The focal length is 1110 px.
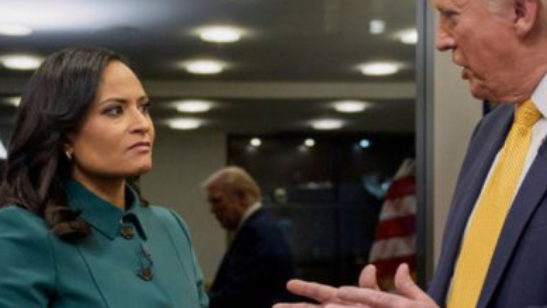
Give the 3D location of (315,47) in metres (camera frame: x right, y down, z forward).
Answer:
(0.12, -0.32, 3.34)

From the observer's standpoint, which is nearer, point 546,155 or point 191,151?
point 546,155

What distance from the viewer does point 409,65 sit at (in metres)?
3.34

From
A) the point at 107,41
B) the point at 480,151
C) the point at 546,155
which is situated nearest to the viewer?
the point at 546,155

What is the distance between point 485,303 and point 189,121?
1.71 metres

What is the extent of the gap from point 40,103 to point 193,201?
135cm

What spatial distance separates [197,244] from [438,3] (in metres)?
1.58

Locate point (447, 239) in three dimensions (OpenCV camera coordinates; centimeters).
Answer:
(30, 15, 194)

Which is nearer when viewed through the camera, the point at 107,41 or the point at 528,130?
the point at 528,130

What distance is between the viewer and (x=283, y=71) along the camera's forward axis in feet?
10.9

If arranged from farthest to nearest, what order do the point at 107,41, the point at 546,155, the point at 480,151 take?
the point at 107,41 → the point at 480,151 → the point at 546,155

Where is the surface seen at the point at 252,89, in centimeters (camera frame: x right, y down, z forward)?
(-6, -19, 329)

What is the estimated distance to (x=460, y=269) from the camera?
1.84 meters

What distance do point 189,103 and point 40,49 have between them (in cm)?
46

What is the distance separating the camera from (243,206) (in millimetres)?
3253

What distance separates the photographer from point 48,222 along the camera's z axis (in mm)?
1828

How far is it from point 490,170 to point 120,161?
634 mm

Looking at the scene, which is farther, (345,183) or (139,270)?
(345,183)

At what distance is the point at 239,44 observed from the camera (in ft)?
10.8

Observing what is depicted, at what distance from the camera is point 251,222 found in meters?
3.26

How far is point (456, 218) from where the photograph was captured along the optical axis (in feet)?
6.37

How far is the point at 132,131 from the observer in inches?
75.9

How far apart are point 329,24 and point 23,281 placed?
70.9 inches
